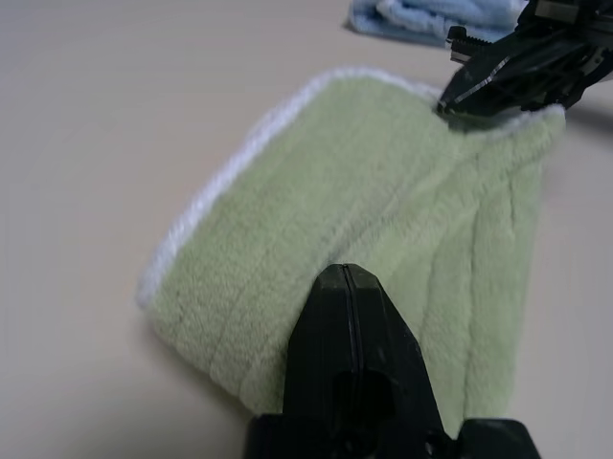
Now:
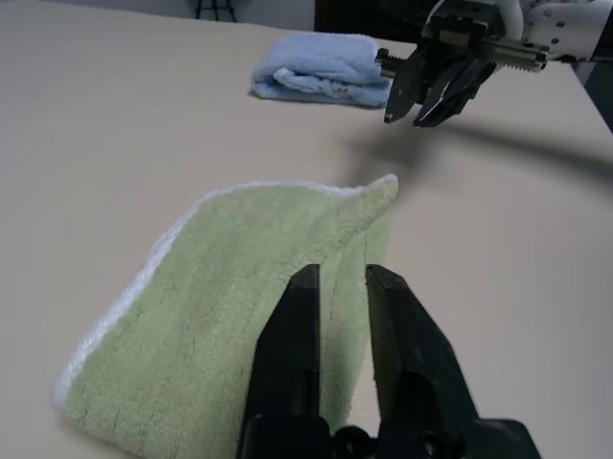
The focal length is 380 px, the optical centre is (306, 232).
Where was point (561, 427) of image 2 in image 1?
out of view
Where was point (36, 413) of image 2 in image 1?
[124, 310]
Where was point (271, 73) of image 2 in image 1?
[375, 2]
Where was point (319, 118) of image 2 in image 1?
[426, 58]
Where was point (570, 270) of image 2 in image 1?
out of view
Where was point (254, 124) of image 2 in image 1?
[354, 55]
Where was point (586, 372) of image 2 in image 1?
out of view
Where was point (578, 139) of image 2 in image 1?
out of view
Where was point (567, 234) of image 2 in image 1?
out of view
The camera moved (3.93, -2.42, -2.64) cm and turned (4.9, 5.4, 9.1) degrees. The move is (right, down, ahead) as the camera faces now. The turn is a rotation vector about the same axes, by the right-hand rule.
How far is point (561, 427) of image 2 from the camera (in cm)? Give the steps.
Match in image 1: out of view, so can't triangulate
Depth: about 17.2 cm
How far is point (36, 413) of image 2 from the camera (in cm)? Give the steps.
Match in image 1: (124, 310)
Lens distortion: small
Without the rotation = (124, 310) rotated by (-4.9, -5.4, -9.1) degrees = (91, 383)
Shift in x = 91 - 36 = 55 px
Pixels from centre = 91 - 306 = -215 px
Depth = (focal length * move right - pixels from centre * move ahead) / shift = (380 * 3.93 - (-215) * (-2.64)) / 55 = (1493.4 - 567.6) / 55 = 925.8 / 55 = 16.8 cm
